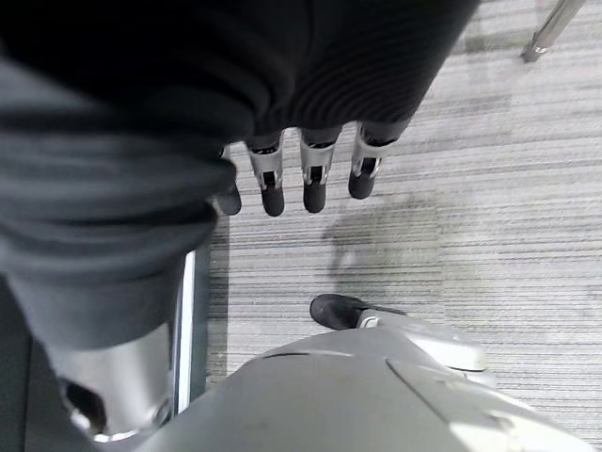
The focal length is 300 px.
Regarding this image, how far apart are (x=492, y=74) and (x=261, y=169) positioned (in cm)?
59.5

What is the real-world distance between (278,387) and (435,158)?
1.814ft

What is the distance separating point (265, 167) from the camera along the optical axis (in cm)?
15.8

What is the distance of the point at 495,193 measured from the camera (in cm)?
51.0

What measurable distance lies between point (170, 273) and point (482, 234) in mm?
569

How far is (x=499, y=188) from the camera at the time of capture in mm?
510

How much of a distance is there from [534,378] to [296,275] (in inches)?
16.33

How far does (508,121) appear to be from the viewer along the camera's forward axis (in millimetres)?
519

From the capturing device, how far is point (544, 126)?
19.91 inches

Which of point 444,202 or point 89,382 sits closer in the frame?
point 89,382

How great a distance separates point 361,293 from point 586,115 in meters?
0.482

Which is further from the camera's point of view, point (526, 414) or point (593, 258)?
point (593, 258)

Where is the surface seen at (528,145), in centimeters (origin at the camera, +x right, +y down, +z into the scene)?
(41.2, -16.3, 50.8)

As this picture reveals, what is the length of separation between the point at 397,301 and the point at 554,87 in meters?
0.460

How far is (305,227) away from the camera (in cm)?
57.2

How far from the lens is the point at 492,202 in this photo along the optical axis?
1.672ft

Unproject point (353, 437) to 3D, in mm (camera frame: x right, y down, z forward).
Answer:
(16, 48, 74)

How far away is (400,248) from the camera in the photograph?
529 millimetres

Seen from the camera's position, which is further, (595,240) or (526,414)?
(595,240)

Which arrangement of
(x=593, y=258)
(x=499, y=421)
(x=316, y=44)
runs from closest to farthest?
(x=316, y=44) < (x=499, y=421) < (x=593, y=258)

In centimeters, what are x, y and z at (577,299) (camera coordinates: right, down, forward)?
(46.2, 9.4, 47.1)

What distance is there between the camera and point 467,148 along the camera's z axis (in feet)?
1.731

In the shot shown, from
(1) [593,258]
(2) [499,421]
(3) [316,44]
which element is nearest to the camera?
(3) [316,44]
